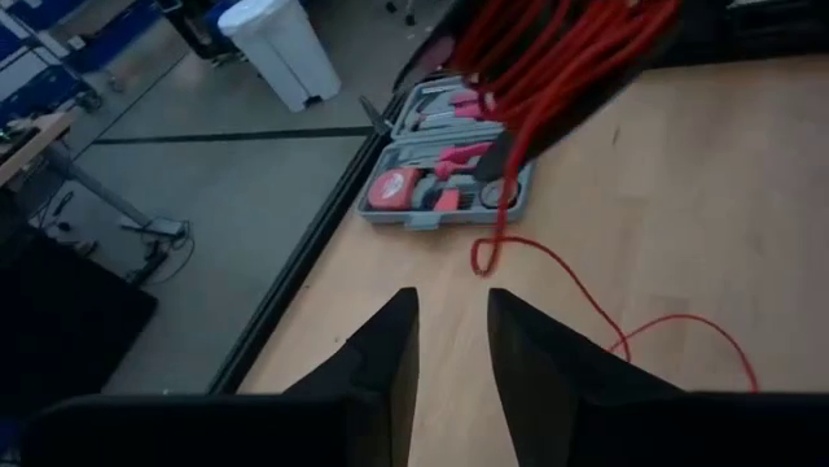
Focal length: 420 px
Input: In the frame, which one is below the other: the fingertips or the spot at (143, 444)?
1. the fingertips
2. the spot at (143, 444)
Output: 2
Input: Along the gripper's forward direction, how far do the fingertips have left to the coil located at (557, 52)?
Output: 7 millimetres
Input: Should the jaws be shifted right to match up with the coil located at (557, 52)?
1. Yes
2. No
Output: 1
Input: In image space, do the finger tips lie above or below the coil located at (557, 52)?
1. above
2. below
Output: 2
